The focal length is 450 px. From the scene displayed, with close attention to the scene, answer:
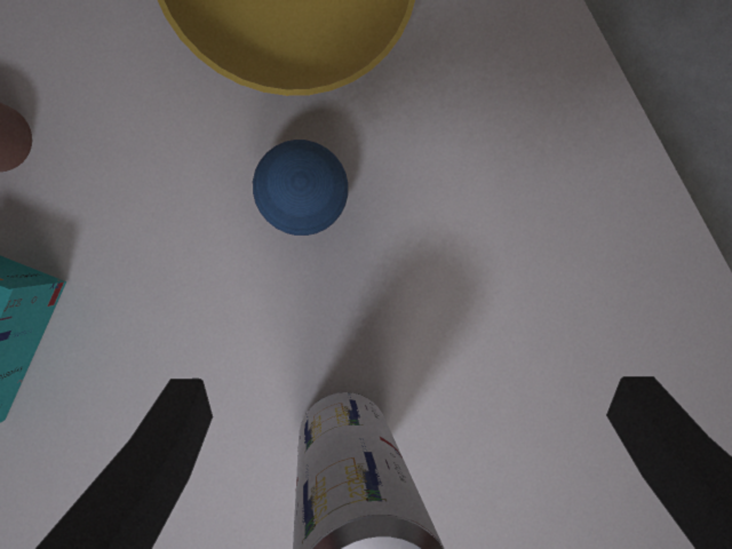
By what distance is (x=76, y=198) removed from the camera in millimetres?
245

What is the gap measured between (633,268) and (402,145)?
0.558 ft

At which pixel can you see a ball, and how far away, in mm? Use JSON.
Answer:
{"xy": [300, 188], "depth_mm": 211}

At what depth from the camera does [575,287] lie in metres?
0.285

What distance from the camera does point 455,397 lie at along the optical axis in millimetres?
279

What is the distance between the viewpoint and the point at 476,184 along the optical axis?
0.897ft

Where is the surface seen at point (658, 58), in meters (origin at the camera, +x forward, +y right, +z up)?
(0.591, 0.387, 0.285)

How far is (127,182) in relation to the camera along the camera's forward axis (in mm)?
248

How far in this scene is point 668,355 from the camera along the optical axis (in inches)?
11.66

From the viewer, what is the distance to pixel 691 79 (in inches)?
22.35

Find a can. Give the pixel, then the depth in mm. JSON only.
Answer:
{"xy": [355, 482], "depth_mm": 162}

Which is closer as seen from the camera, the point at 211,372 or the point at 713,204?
the point at 211,372

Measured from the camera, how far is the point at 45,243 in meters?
0.244

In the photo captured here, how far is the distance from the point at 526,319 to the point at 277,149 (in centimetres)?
18.2

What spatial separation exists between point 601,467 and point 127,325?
30.8 centimetres

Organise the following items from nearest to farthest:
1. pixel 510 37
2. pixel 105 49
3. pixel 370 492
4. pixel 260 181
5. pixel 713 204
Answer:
pixel 370 492 < pixel 260 181 < pixel 105 49 < pixel 510 37 < pixel 713 204

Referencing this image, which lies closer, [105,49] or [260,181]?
[260,181]

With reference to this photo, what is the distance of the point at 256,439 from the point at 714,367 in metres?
0.304

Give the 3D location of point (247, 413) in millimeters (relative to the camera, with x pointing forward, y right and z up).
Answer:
(263, -70, -82)
